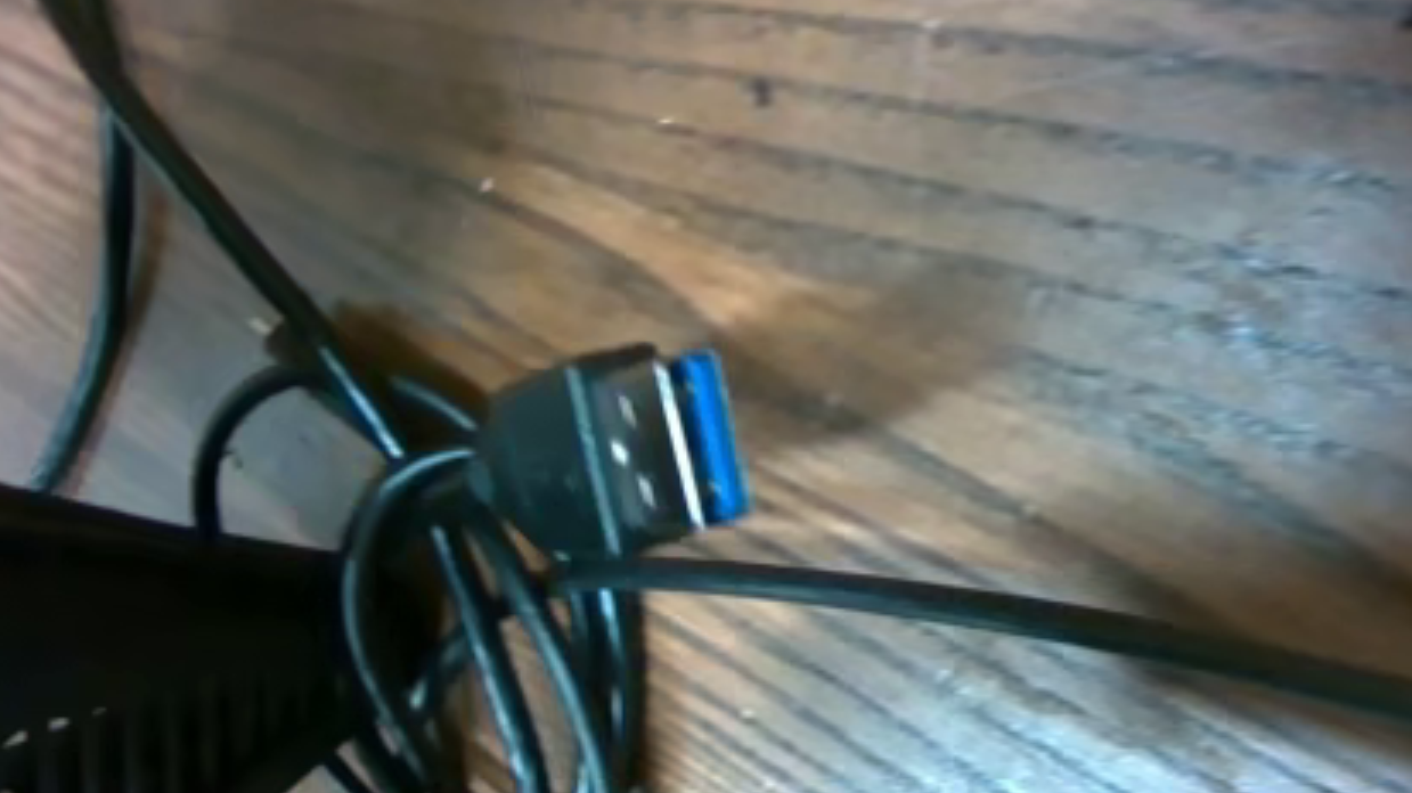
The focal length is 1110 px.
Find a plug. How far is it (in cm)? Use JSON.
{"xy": [610, 463], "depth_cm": 10.2}
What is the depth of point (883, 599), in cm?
12.3
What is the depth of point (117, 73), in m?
0.18
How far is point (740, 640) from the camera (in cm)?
13.7
